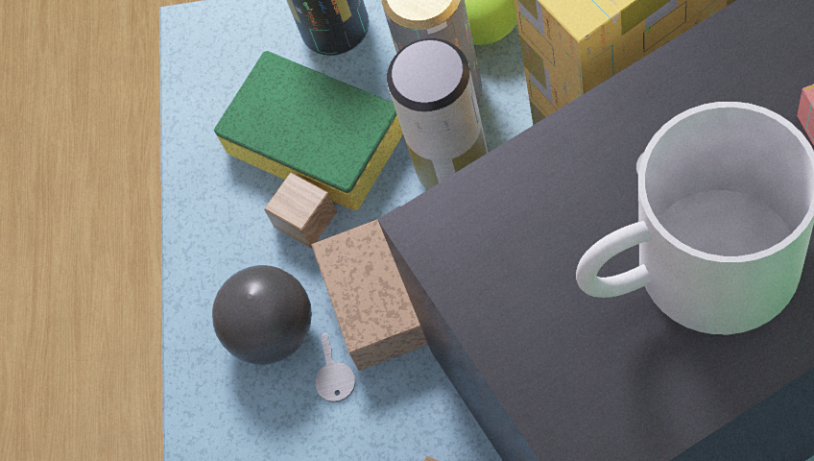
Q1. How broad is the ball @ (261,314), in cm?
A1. 6.5 centimetres

